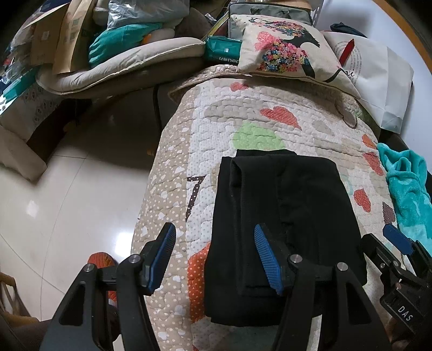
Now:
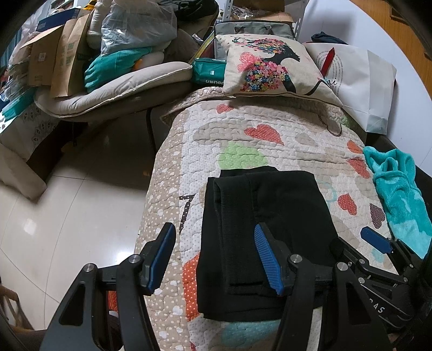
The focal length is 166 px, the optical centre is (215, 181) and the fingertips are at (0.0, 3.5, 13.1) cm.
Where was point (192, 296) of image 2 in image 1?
[198, 295]
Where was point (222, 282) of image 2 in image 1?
[235, 281]
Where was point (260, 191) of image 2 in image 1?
[285, 176]
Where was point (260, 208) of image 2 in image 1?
[284, 196]
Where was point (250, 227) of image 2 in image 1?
[272, 218]
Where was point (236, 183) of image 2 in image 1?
[259, 165]
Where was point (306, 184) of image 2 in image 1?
[330, 173]
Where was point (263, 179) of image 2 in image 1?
[288, 163]
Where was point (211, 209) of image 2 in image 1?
[226, 193]
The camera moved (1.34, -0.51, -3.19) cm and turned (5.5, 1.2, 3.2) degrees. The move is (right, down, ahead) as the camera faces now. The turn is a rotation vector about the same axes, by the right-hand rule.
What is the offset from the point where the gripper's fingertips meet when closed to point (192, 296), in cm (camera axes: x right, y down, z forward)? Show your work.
Match in image 1: (198, 295)
Lens distortion: too large to triangulate
Depth ≈ 16.2 cm
Right of the camera ≈ -2.8 cm
Down from the camera ≈ 13.6 cm
Offset = (right, down, depth) - fingertips = (-2.8, 13.6, 16.2) - (0.0, 3.5, 13.1) = (-2.8, 10.1, 3.1) cm
Is that point where the fingertips would close? no
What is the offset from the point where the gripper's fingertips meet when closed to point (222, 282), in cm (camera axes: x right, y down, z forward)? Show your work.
Match in image 1: (235, 281)
Lens distortion: large, but it mostly cancels out here
Corrected for the turn = (235, 281) rotated by (-5.5, -1.2, -3.2) degrees = (239, 302)
Disparity in y = 302 - 282 = 20 px
Pixels from centre = 302 - 181 = 121 px
Depth = (focal length * move down - pixels from centre * move ahead) / disparity = (166 * (-0.51) - 121 * (-3.19)) / 20 = (-84.66 - (-385.99)) / 20 = 301.33 / 20 = 15.1 cm
Right of the camera ≈ 0.7 cm
Down from the camera ≈ 10.5 cm
Offset = (right, down, depth) - fingertips = (0.7, 10.5, 15.1) - (0.0, 3.5, 13.1) = (0.7, 7.0, 2.0) cm
Is that point where the fingertips would close? no
